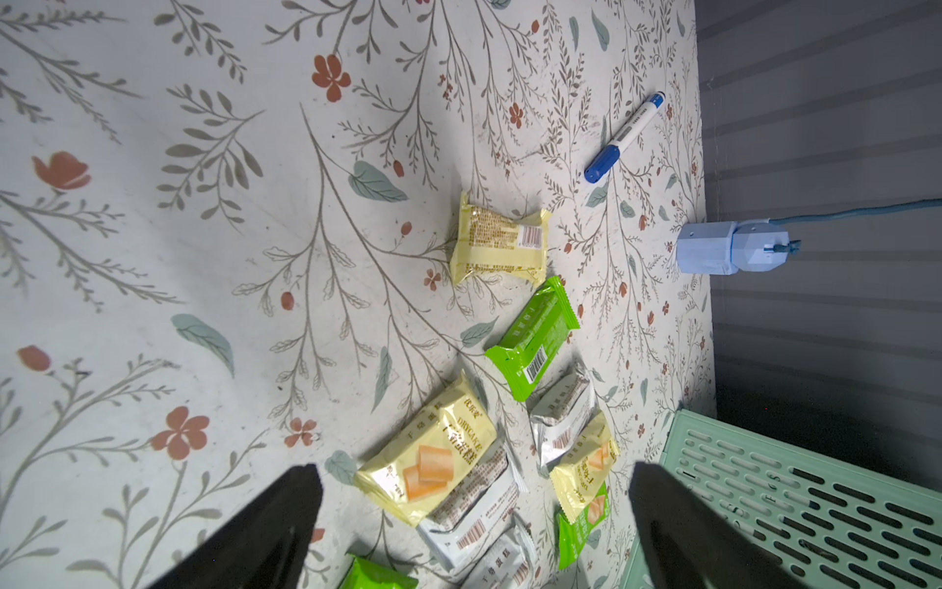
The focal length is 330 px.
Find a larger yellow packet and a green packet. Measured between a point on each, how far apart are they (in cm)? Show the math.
Larger yellow packet: pixel (433, 452), depth ≈ 19.5 cm
Green packet: pixel (525, 352), depth ≈ 23.6 cm
Offset across the image ≈ 7.8 cm
Depth offset = 23.6 - 19.5 = 4.1 cm
Total distance = √(offset across the image² + depth offset²) = √(7.8² + 4.1²) = 8.8 cm
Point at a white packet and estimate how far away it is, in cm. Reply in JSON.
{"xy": [505, 569], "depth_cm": 24.7}
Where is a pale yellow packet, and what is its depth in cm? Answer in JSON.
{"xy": [502, 244], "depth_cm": 20.9}
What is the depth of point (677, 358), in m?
0.45
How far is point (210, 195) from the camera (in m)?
0.14
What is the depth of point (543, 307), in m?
0.25
